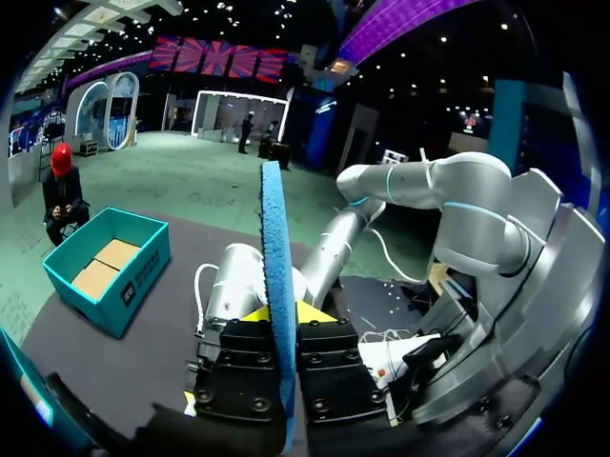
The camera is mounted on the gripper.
**Question:** Now determine: point x=181, y=110 or point x=375, y=200, which is farther from the camera?
**Answer:** point x=181, y=110

**Question:** What's the distance to point x=395, y=257 from the camera position in metres?
**Answer:** 2.66

**Question:** Point x=445, y=178 or point x=310, y=212: which one is nearer the camera?
**Answer:** point x=445, y=178

**Question:** Give me the depth of point x=329, y=88. [metres]
**Answer:** 5.39

**Question:** Depth of point x=207, y=148 from the viewer in metres?
**Answer:** 5.77

**Question:** Find the distance between point x=395, y=257 and point x=207, y=148. [metres]
**Answer:** 6.17

